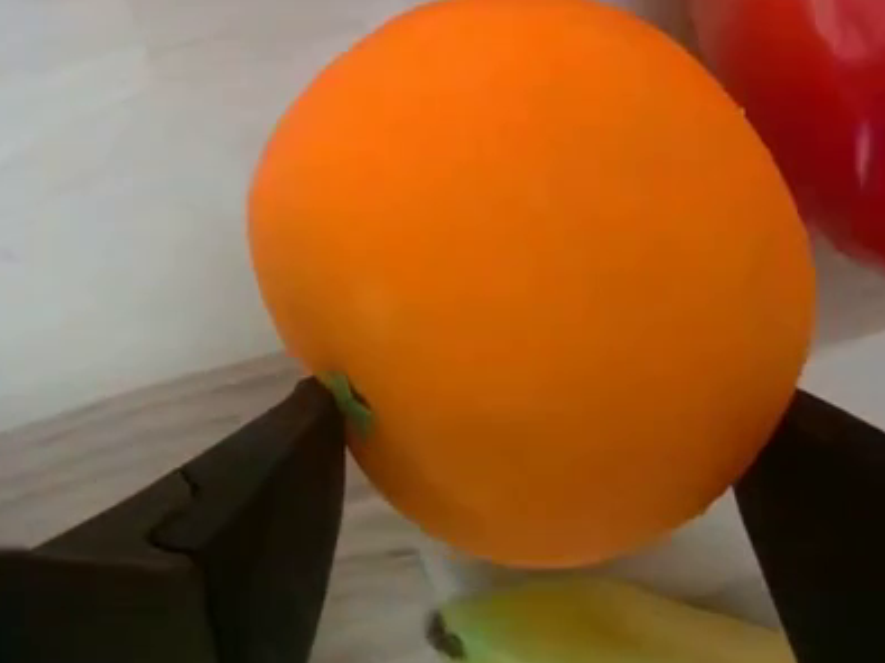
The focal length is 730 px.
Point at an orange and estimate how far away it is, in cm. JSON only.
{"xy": [537, 266], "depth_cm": 7.6}
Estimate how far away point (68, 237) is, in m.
0.14
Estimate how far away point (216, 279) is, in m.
0.14
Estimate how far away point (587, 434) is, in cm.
7.9
